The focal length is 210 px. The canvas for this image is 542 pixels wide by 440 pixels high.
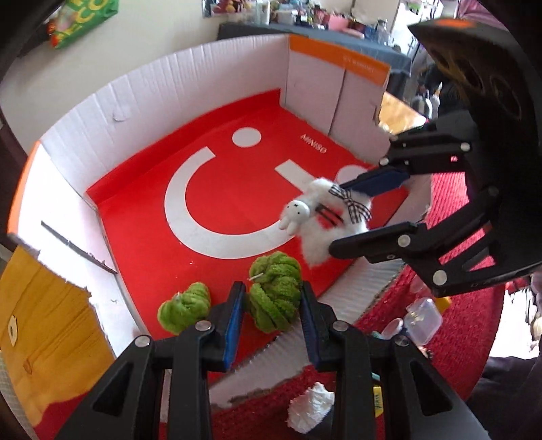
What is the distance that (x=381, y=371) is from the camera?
63 mm

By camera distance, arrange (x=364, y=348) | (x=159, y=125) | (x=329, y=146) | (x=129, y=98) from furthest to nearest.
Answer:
1. (x=329, y=146)
2. (x=159, y=125)
3. (x=129, y=98)
4. (x=364, y=348)

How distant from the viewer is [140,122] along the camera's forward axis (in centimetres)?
16.2

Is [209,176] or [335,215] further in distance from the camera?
[209,176]

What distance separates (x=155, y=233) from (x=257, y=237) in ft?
0.300

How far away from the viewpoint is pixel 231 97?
23.1 cm

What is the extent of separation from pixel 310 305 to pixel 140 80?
9.28 inches

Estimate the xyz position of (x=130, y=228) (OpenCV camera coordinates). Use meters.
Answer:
(-0.131, -0.004, 0.164)

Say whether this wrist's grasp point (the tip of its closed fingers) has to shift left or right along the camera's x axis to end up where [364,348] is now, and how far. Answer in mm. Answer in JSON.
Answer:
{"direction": "right", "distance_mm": 35}

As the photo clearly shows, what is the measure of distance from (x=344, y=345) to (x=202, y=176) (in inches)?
7.41

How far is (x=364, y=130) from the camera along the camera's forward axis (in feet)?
0.651

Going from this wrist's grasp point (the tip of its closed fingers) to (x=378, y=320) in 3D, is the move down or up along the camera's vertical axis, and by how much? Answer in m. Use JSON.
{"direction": "down", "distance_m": 0.036}

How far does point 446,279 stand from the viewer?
0.070 meters

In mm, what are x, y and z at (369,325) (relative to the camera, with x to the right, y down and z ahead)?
(78, 73, 140)

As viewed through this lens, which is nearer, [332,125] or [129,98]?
[129,98]

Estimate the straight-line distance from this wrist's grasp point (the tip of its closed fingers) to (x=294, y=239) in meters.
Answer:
0.052

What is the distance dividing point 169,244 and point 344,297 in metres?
0.147

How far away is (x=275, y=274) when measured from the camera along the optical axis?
113 mm

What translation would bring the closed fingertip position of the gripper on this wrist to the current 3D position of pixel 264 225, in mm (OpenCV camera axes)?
(-5, -41, 44)

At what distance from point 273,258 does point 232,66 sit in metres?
0.236

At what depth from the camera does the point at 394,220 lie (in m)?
0.169

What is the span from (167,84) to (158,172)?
98 millimetres

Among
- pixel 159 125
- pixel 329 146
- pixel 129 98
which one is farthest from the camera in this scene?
pixel 329 146

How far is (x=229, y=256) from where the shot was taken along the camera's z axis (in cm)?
16.1

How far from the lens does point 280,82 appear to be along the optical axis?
0.260 meters

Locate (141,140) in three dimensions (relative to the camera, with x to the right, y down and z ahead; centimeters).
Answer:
(-13.8, -9.8, 17.6)

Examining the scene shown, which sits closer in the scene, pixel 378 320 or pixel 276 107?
pixel 378 320
